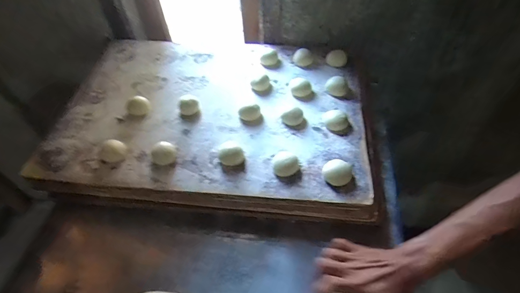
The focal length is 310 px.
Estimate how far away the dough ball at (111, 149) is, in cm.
56.7
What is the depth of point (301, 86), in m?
0.635
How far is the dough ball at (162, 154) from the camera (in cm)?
54.6
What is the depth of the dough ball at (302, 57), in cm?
70.5
